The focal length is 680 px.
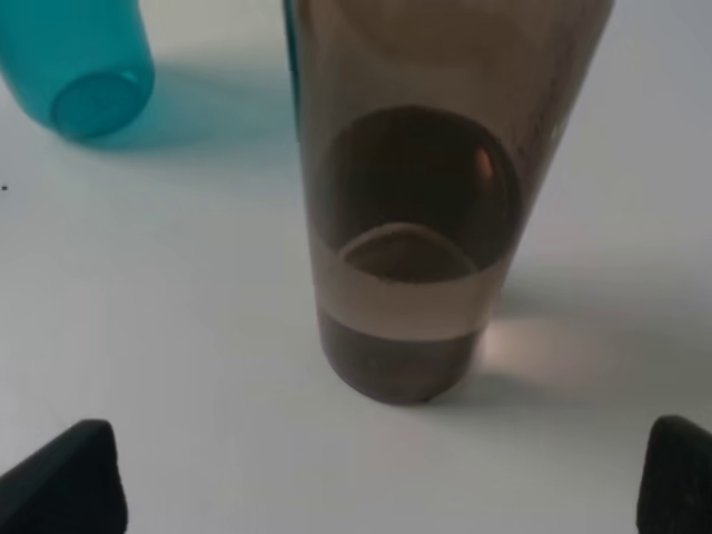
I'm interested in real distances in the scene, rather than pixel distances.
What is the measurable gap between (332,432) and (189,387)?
61 mm

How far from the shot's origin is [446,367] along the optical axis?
0.258 meters

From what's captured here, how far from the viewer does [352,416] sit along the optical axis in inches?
10.54

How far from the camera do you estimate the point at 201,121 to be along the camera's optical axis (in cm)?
35.1

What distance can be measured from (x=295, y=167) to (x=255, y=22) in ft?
0.341

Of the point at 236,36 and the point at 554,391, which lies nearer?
the point at 554,391

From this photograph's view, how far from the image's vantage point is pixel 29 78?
0.304 metres

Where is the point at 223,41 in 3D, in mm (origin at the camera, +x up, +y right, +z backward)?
(126, -75, -378)

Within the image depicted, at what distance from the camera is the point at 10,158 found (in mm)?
333

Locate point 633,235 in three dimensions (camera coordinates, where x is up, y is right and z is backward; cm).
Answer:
(1.5, 12.9, -31.9)

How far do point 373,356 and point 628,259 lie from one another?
140 millimetres

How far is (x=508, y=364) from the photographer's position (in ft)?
0.924

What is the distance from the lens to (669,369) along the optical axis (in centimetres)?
28.2

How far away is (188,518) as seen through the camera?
0.806 ft

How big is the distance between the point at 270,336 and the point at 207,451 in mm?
53

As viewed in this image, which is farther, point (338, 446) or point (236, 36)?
point (236, 36)

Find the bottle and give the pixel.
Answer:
[413,224]

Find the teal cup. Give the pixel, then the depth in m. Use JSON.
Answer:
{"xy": [83, 67], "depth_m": 0.303}
